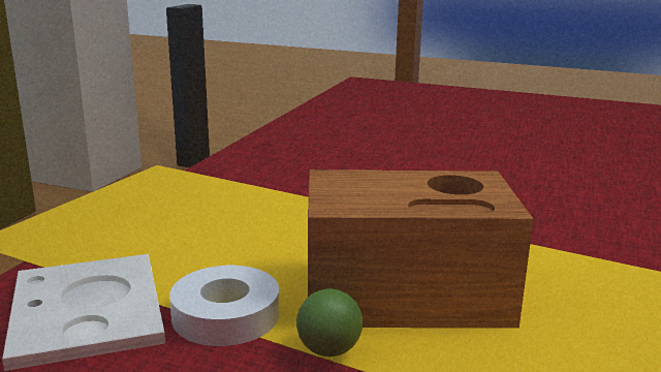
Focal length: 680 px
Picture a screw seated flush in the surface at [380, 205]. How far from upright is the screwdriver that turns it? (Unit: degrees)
0
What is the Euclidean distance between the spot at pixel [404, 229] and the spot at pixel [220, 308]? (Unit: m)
0.124
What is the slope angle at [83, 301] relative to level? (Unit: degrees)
0
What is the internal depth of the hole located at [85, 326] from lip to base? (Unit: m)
0.004
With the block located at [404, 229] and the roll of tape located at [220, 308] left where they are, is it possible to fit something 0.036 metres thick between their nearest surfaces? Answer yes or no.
no
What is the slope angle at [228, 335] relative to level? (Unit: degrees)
90
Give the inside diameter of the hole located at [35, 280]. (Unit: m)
0.012
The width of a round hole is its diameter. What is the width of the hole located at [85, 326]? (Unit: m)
0.027
